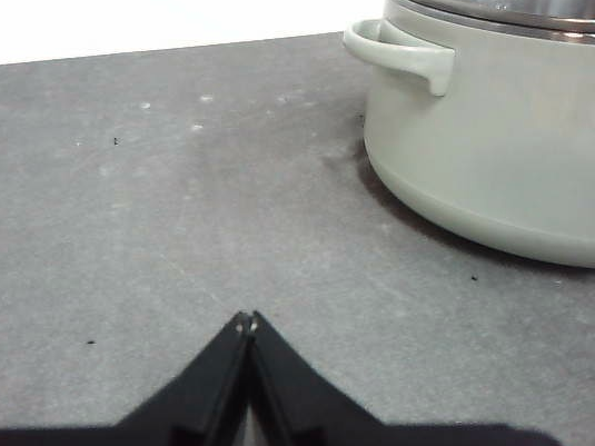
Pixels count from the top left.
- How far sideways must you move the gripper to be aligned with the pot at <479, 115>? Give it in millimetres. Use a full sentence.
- The side-to-side move that centers the gripper on the pot at <479, 115> is 119 millimetres to the right.
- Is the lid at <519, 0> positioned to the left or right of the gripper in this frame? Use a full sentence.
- Relative to my fingers, the lid at <519, 0> is on my right.
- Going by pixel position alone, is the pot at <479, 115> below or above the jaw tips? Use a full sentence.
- The pot at <479, 115> appears above the jaw tips in the image.
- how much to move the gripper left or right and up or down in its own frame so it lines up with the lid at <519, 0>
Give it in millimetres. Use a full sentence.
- The alignment correction needed for the lid at <519, 0> in the gripper's frame is 203 millimetres to the right and 98 millimetres up.
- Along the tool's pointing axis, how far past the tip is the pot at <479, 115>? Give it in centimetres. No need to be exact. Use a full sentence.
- The approach depth from the fingertips to the pot at <479, 115> is about 15 centimetres.
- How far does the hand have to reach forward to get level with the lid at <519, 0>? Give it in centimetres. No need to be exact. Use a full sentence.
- In the gripper's forward direction, the gap from the tips to the lid at <519, 0> measures 30 centimetres.
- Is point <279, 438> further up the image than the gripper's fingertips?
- No.
